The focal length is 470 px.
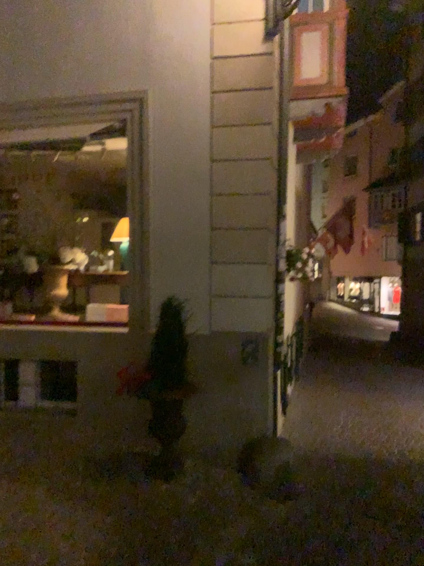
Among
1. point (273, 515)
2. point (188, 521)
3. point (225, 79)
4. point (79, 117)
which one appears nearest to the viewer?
point (188, 521)

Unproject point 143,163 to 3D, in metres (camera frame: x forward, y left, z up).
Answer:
(4.55, 0.65, 1.08)

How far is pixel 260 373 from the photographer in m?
4.32

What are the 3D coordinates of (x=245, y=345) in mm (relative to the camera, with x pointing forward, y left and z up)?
(4352, -313, -625)

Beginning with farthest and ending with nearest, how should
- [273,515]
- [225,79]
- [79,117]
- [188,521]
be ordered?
1. [79,117]
2. [225,79]
3. [273,515]
4. [188,521]

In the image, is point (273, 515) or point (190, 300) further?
point (190, 300)

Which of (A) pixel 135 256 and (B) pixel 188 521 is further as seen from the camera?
(A) pixel 135 256

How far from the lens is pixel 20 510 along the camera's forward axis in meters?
3.22

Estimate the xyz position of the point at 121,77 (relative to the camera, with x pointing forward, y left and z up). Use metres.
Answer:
(4.57, 0.87, 1.92)

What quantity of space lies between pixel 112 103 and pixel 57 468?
3338mm

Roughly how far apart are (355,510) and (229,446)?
47.3 inches

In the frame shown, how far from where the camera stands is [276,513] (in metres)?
3.70

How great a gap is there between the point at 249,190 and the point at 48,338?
8.10ft

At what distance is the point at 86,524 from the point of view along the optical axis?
3.14 metres

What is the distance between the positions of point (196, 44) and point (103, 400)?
138 inches

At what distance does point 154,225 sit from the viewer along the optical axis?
14.9 feet

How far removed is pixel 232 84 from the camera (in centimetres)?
436

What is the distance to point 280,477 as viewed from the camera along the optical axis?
409cm

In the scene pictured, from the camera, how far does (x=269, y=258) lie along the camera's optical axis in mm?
4449

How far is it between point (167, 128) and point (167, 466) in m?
3.06

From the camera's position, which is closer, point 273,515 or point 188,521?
point 188,521

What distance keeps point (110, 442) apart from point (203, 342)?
50.1 inches

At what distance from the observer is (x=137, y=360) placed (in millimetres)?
4617
